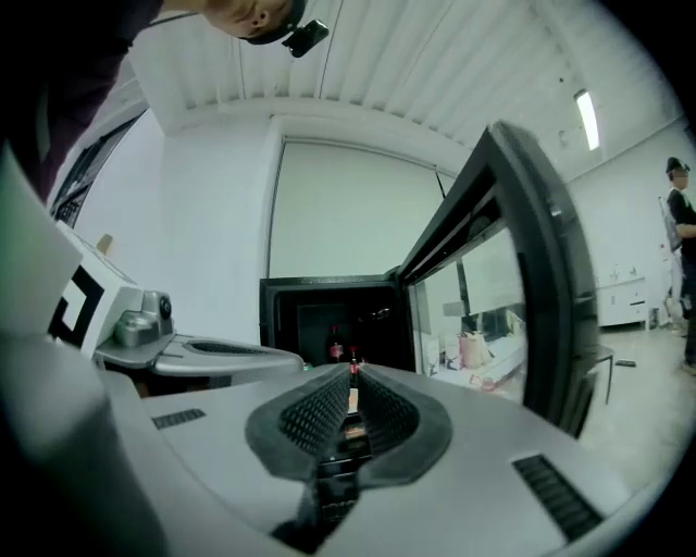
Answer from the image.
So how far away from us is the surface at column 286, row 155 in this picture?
115.1cm.

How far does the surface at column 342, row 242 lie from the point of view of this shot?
117.4cm.

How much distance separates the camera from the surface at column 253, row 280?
79.7cm.

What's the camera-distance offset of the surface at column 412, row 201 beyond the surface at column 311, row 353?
75.1cm.

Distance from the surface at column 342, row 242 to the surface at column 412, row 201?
83.8cm.

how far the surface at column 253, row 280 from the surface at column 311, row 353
48.4cm.

